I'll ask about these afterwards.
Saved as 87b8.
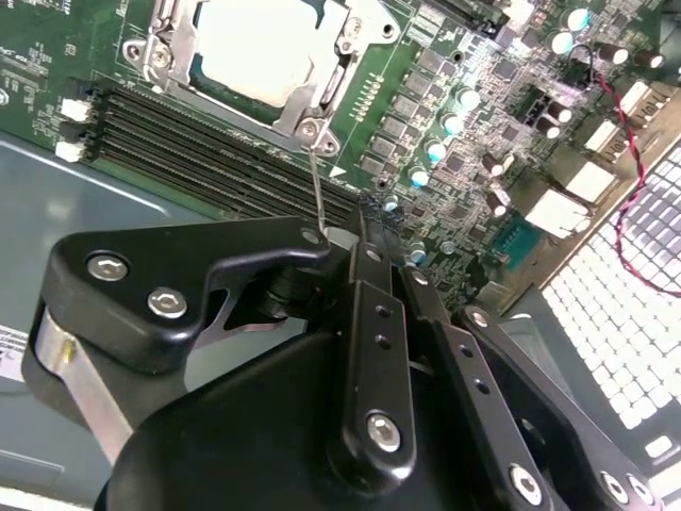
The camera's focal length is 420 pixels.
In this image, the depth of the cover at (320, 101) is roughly 0.186 metres.
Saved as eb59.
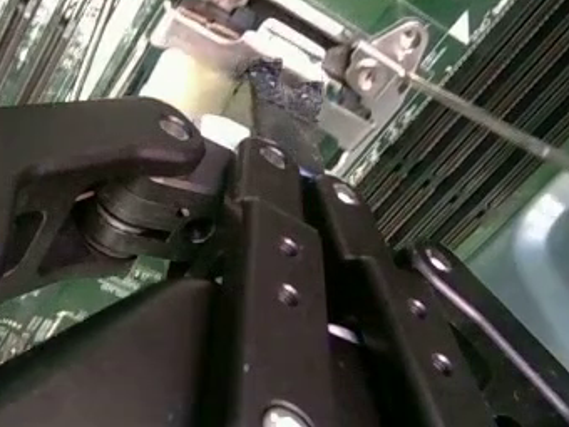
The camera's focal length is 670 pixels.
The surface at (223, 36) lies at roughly 0.153 metres from the camera.
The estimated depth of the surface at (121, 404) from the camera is 0.065 metres.
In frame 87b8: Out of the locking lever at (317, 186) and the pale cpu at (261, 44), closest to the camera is the pale cpu.
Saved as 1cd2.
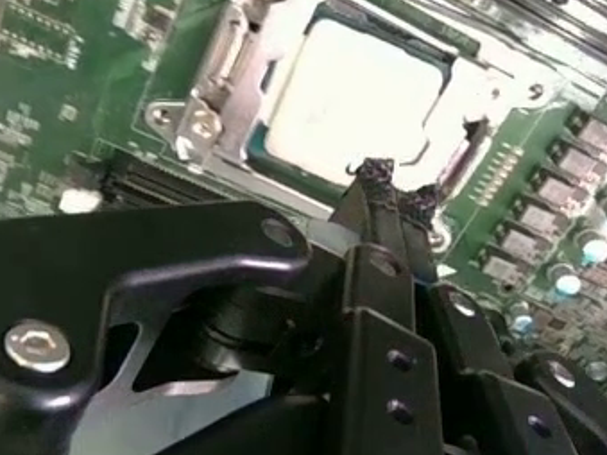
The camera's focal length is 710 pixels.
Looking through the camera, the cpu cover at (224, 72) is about 0.200 metres away.
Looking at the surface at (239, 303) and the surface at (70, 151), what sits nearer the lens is the surface at (239, 303).
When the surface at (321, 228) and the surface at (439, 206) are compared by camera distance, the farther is the surface at (439, 206).
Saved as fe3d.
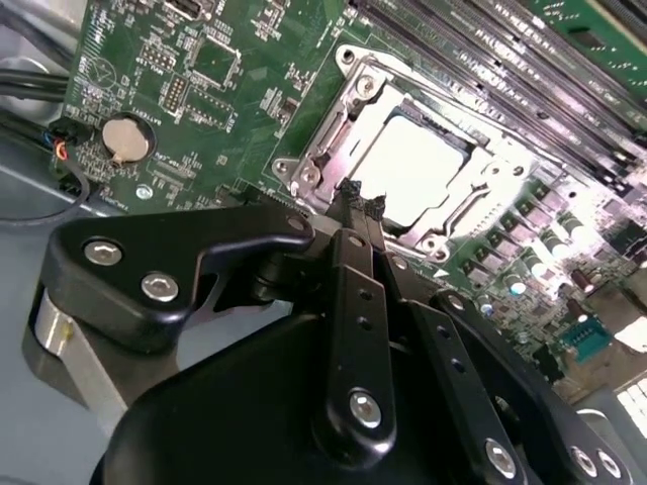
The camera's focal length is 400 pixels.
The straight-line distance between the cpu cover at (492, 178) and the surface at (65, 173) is 0.200 metres.
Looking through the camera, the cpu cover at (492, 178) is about 0.180 metres away.
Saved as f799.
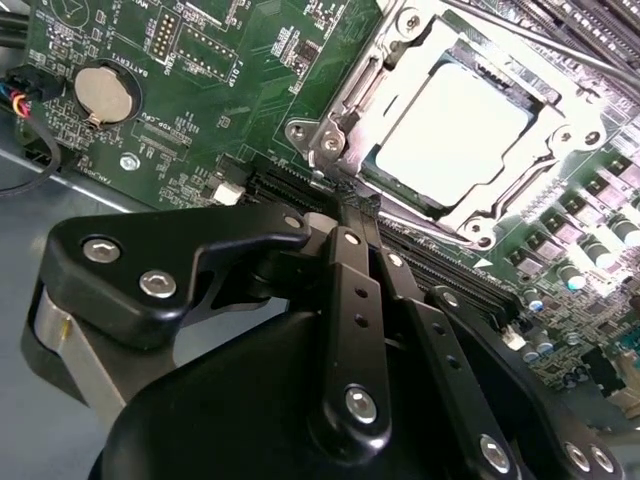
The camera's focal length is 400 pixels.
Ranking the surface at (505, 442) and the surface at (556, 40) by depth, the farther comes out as the surface at (556, 40).
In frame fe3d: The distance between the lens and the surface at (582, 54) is 0.155 metres.
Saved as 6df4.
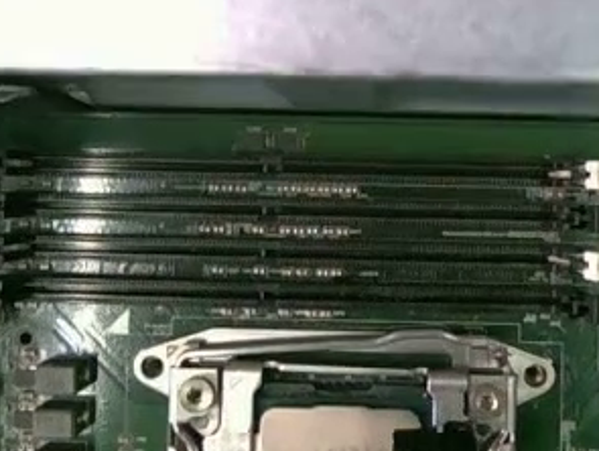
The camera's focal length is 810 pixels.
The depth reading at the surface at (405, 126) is 0.195 metres.
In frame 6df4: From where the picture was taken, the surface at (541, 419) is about 0.198 metres away.
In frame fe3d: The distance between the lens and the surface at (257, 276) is 0.108 metres.
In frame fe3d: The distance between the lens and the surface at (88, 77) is 0.168 metres.
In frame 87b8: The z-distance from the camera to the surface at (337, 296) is 0.106 metres.
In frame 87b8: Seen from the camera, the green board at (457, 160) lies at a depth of 0.203 metres.
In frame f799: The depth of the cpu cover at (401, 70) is 0.129 metres.
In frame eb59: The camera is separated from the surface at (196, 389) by 0.072 metres.
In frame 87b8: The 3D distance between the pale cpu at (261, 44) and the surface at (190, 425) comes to 0.158 metres.
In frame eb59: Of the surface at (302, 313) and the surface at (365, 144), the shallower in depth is the surface at (302, 313).
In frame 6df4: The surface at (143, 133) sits 0.203 metres from the camera.
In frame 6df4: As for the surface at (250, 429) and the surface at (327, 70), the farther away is the surface at (250, 429).
